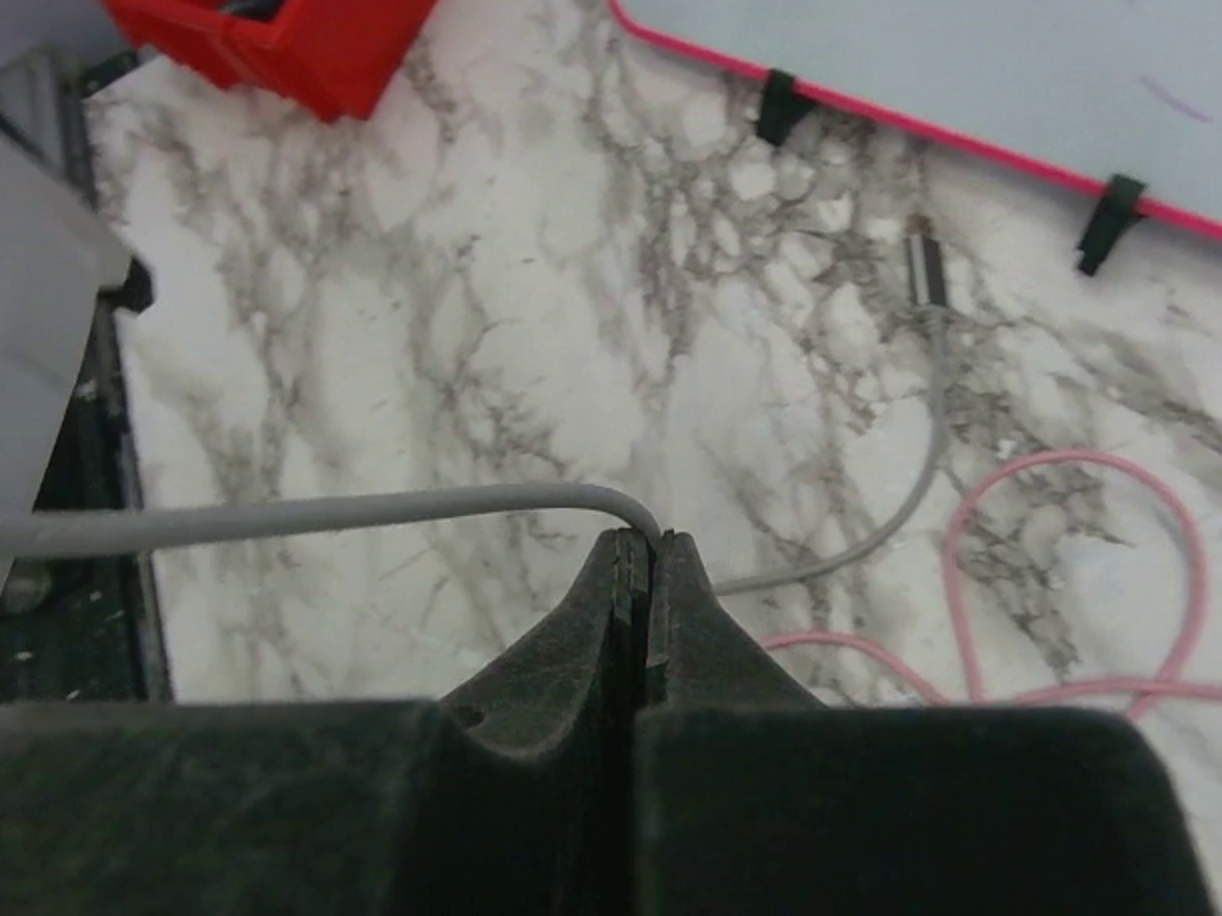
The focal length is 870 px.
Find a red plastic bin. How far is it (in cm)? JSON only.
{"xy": [283, 27], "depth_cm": 41.6}
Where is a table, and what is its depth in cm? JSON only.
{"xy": [437, 317], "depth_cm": 44.0}
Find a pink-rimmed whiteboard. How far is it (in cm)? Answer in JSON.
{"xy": [1073, 57], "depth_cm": 32.2}
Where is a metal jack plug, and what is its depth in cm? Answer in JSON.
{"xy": [925, 267], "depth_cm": 36.5}
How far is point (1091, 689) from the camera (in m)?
0.313
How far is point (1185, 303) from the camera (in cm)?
34.4
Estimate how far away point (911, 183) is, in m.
0.390
